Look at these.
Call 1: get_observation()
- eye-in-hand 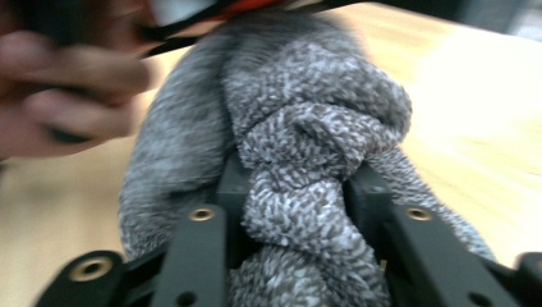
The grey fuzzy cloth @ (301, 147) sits 76 millimeters from the camera.
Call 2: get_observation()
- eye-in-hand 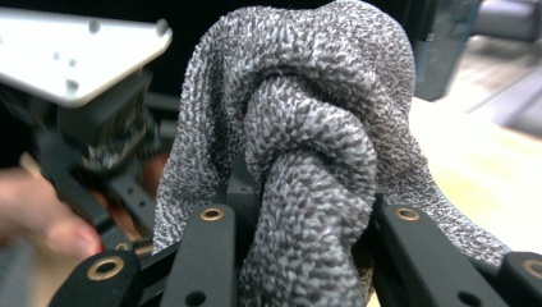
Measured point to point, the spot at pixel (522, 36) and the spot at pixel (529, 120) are 1498 millimeters apart.
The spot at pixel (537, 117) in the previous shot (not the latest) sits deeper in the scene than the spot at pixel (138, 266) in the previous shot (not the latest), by 181 millimeters.
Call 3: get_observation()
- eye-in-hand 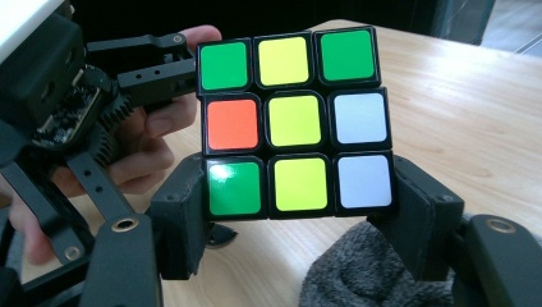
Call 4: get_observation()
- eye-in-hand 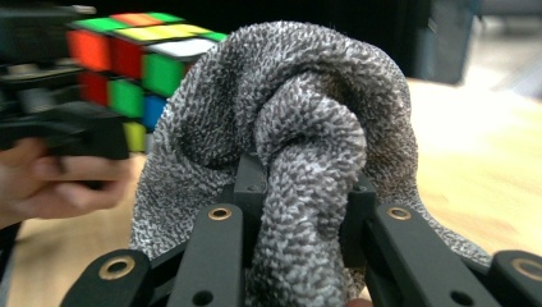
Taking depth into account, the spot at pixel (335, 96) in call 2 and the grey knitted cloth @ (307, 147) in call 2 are 15 millimeters apart.
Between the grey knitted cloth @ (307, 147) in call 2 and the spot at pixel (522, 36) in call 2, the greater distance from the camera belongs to the spot at pixel (522, 36) in call 2.
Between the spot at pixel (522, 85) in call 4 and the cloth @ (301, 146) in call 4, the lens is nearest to the cloth @ (301, 146) in call 4.
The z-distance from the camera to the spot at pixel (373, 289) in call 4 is 68 millimeters.
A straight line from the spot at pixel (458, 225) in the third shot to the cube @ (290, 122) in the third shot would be 52 millimeters long.
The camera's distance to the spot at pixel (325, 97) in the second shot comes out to 73 millimeters.
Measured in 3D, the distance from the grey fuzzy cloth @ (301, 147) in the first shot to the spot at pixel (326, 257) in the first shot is 29 millimeters.
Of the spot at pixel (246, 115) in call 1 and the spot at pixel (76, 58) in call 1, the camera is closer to the spot at pixel (246, 115) in call 1.
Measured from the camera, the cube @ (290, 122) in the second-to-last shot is 85 millimeters away.
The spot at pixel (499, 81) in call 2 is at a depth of 2139 millimeters.
